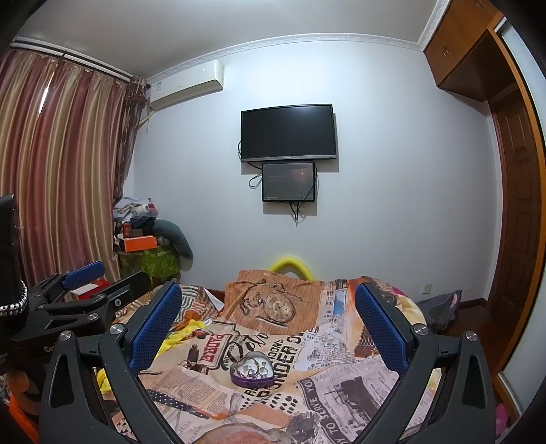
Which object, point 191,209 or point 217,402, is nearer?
point 217,402

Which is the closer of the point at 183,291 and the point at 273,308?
the point at 273,308

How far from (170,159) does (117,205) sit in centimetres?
73.8

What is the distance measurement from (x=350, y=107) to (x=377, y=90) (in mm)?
328

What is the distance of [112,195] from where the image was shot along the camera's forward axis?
5.343 feet

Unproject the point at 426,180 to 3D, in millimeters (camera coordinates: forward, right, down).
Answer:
(1289, 1273, -359)

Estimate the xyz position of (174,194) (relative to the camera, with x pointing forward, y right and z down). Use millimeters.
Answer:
(1878, -877, -300)

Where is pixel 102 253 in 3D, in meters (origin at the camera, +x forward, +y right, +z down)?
(1.451, -1.449, 0.250)

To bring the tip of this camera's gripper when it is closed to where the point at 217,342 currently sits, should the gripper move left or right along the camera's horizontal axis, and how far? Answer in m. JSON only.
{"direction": "left", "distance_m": 0.133}

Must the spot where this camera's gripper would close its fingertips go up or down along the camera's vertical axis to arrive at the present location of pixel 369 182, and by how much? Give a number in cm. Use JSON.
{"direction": "up", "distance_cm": 36.4}

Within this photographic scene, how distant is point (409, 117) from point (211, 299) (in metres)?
1.98

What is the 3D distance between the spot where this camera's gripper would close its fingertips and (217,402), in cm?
37.8

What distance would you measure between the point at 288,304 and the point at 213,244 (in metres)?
1.16

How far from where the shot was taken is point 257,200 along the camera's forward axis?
5.491 ft

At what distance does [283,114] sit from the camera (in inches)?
57.81

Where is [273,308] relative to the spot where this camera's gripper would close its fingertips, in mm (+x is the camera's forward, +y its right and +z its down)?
(637, 28, 281)

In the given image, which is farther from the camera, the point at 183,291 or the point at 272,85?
the point at 272,85

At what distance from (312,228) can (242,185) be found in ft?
2.15

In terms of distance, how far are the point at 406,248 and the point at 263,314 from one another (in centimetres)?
130.9

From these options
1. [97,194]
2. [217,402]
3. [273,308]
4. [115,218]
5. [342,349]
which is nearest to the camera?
[217,402]

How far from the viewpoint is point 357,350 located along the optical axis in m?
0.47

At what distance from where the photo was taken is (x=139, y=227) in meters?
1.52

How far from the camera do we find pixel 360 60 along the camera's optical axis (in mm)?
1286

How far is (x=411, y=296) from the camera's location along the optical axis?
55.69 inches

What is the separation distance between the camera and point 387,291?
77.2cm

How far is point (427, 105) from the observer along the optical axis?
118.3 cm

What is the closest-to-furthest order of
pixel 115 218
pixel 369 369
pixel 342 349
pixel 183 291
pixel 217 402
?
pixel 217 402 → pixel 369 369 → pixel 342 349 → pixel 183 291 → pixel 115 218
